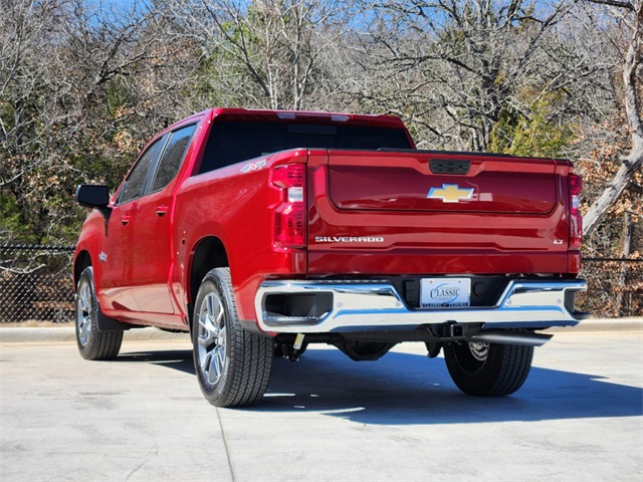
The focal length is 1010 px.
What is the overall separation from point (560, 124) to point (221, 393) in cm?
1866

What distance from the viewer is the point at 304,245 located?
5918 millimetres

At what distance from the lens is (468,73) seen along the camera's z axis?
23016 millimetres

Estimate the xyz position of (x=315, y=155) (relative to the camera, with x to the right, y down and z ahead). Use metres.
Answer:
(-0.03, -0.50, 5.91)

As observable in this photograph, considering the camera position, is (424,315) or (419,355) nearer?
(424,315)

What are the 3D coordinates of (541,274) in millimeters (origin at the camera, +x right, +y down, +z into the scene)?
(1435, 220, 6602)

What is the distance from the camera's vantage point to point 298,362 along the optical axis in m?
10.5

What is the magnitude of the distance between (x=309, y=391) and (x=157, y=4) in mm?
16144

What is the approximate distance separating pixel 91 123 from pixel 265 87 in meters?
3.92

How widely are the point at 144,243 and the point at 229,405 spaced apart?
83.0 inches

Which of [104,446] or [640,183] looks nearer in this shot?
[104,446]

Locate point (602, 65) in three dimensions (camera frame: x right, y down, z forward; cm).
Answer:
(609, -380, 2191)

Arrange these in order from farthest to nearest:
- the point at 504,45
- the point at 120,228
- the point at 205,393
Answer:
the point at 504,45
the point at 120,228
the point at 205,393

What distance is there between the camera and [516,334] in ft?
21.5

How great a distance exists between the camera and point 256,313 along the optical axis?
604cm

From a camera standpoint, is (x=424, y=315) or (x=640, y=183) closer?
(x=424, y=315)

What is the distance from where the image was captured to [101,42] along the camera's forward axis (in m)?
22.8

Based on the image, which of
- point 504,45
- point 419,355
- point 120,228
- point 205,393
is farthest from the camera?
point 504,45

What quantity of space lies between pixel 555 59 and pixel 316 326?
60.5ft

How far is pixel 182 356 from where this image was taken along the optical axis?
10.8 meters

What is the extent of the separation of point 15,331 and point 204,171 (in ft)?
17.8

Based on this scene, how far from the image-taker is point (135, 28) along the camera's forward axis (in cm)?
2298

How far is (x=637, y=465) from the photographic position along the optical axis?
5.16 metres
